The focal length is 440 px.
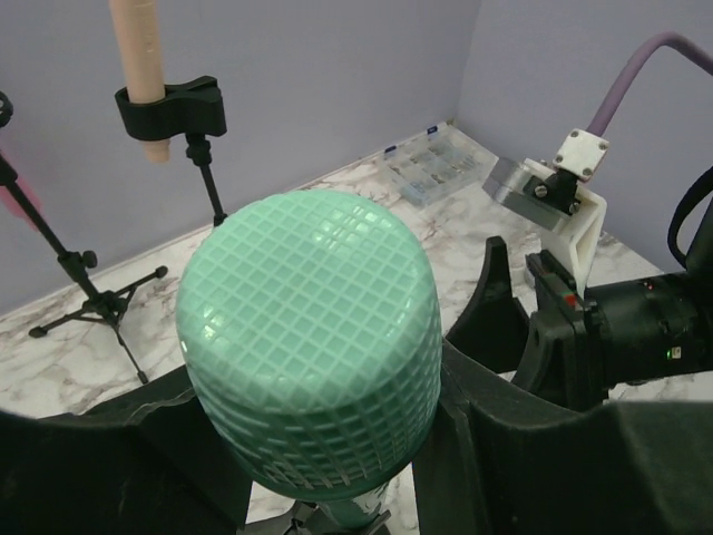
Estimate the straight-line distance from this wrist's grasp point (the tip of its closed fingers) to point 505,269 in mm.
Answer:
180

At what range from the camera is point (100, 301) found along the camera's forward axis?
0.57 meters

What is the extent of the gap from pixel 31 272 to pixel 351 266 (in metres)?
0.73

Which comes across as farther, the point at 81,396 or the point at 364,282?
the point at 81,396

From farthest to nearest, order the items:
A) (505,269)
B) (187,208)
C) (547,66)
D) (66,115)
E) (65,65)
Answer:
(547,66) → (187,208) → (66,115) → (65,65) → (505,269)

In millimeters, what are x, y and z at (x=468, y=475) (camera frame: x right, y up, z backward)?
(16, -30, -65)

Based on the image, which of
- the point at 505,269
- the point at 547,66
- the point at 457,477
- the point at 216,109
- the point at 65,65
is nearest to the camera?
the point at 457,477

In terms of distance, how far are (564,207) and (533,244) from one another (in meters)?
0.58

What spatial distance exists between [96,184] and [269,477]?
0.65 metres

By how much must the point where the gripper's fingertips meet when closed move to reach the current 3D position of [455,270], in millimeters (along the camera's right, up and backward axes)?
(164, 23, -570)

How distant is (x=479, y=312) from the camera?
0.30m

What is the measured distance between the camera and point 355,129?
841mm

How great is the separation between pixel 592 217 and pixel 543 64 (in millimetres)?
706

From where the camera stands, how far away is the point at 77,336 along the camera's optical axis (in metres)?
0.62

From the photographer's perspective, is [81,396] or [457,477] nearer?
[457,477]

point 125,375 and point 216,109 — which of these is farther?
point 125,375

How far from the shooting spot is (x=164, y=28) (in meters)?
0.53

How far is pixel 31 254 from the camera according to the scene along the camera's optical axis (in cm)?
61.1

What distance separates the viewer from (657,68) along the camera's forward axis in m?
0.64

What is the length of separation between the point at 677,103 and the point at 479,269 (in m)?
0.38

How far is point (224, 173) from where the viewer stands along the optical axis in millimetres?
723

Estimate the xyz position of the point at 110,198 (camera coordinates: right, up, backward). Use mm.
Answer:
(-362, 108, -631)

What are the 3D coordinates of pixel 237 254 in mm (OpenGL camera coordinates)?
(-22, 3, -78)

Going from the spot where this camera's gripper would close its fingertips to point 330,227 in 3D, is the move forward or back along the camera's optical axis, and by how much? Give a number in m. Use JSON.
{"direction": "back", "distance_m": 0.068}

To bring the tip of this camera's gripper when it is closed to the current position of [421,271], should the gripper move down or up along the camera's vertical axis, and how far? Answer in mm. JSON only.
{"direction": "up", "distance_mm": 19}

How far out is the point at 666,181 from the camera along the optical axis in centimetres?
69.8

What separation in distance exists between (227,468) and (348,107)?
0.78m
